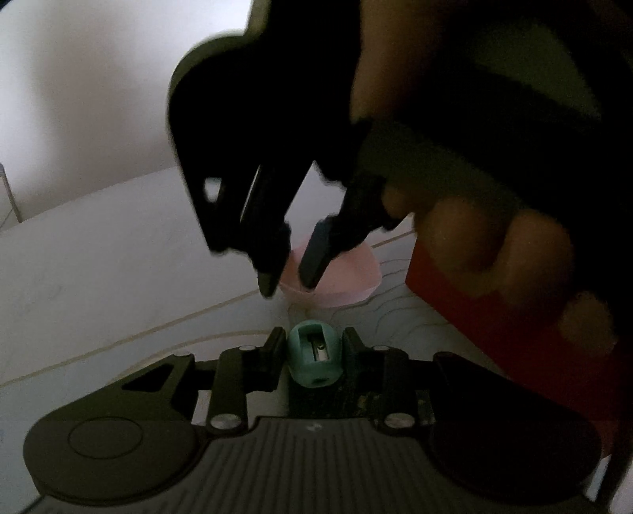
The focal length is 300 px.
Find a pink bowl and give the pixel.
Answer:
[336,277]

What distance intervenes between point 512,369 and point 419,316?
0.082 meters

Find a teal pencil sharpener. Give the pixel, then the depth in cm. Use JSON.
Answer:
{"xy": [313, 353], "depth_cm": 12.7}

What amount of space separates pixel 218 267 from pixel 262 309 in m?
0.070

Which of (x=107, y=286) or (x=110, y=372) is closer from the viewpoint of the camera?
(x=110, y=372)

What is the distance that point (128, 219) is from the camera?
32.6cm

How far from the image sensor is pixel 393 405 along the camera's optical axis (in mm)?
66

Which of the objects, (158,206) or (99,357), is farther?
(158,206)

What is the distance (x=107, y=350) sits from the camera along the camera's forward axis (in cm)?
17.2

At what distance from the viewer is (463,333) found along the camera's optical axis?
0.192 meters

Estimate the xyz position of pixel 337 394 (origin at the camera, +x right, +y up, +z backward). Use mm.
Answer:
(14, -73, -153)

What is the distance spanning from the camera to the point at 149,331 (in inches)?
7.49

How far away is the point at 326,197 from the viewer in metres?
0.372

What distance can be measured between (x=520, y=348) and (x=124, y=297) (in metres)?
0.302

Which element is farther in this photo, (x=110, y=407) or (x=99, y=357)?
(x=99, y=357)

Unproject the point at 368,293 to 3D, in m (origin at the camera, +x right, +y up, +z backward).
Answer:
(0.043, -0.023, -0.221)

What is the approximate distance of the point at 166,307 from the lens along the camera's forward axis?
0.686 ft

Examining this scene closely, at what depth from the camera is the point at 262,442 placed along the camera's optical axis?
5.3 centimetres

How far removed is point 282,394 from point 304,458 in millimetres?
111
